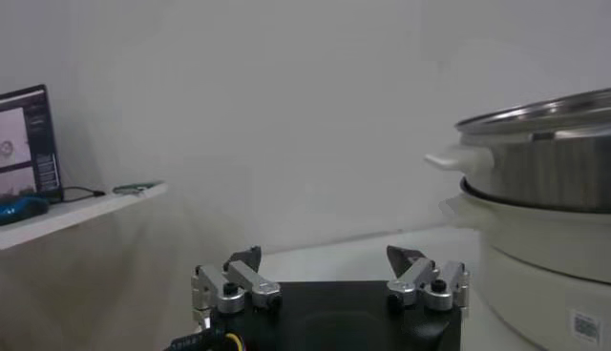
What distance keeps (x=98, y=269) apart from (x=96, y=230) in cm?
10.5

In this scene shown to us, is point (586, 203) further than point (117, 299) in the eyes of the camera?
No

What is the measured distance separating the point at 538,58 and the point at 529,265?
1.617 ft

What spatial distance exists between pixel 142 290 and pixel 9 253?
15.20 inches

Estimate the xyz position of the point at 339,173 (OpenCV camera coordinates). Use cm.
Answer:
(7.3, -1.6, 68.3)

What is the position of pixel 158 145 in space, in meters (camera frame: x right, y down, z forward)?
(-0.343, -0.082, 0.730)

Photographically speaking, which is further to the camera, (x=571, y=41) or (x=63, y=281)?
(x=63, y=281)

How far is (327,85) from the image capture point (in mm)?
654

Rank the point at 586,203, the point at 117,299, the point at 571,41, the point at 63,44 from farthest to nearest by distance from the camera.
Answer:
the point at 117,299, the point at 63,44, the point at 571,41, the point at 586,203

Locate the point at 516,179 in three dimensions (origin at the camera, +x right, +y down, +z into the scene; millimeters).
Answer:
(181, -1, 267)

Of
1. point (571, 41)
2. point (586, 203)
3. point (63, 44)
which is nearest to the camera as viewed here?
point (586, 203)

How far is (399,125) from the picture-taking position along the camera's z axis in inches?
25.46

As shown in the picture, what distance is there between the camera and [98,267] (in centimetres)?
80.5

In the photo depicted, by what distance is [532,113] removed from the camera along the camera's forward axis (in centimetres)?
42.5

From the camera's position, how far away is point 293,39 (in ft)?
2.12

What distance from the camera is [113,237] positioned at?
78.5 cm

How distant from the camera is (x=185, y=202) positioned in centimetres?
74.4

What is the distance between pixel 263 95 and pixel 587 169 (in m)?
0.57

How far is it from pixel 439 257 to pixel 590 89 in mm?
434

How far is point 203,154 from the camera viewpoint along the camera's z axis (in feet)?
2.35

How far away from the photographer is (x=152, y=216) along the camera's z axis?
761 millimetres

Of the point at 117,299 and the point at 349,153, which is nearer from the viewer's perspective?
the point at 349,153

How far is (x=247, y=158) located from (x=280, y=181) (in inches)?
3.50
